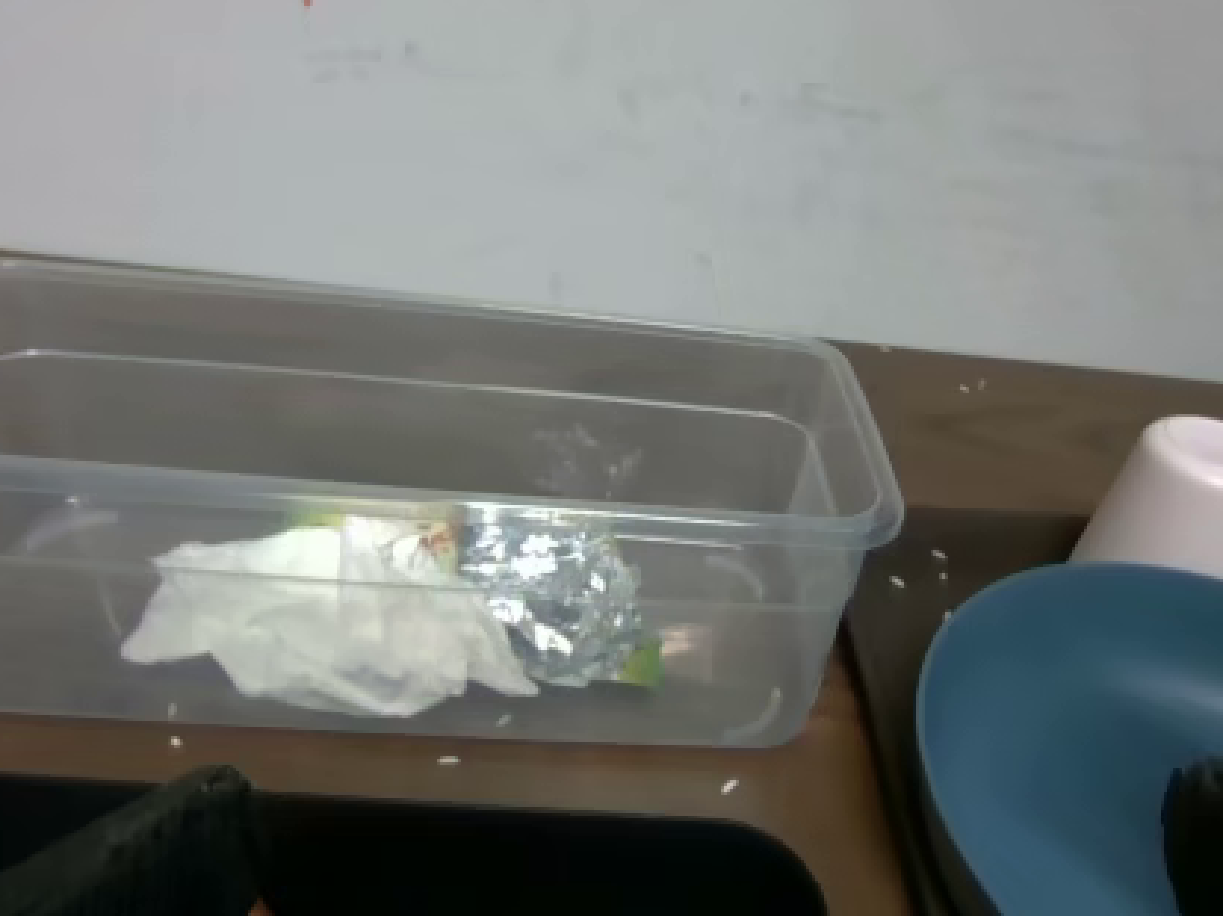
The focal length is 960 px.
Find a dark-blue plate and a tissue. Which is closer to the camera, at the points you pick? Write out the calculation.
Dark-blue plate: pixel (1186, 740), depth ≈ 33.6 cm
Tissue: pixel (314, 627), depth ≈ 27.2 cm
Compare the depths: 27.2 < 33.6
Closer to the camera: tissue
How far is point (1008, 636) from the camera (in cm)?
32.5
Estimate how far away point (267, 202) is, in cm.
55.6
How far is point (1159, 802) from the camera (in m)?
0.314
